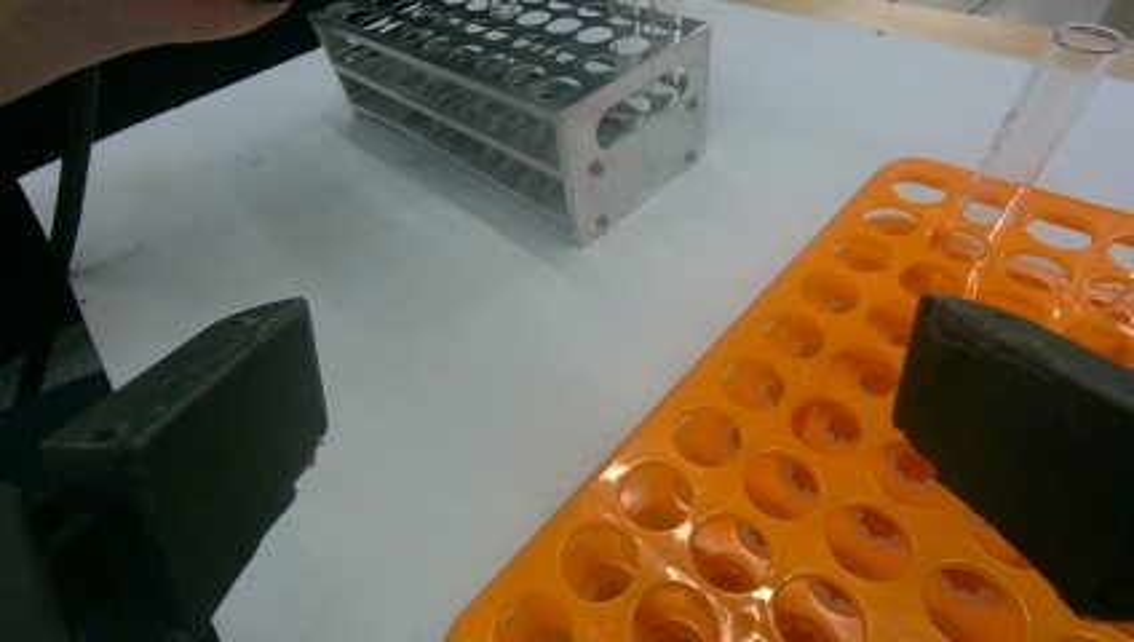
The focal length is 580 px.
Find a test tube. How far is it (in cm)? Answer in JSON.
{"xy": [1076, 60], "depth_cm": 14.3}
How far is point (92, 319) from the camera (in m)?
0.313
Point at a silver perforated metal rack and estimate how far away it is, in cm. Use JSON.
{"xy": [549, 89], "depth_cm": 25.7}
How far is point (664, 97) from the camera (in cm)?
28.6
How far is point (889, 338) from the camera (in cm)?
17.6
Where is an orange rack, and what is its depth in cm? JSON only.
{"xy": [760, 525], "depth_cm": 14.0}
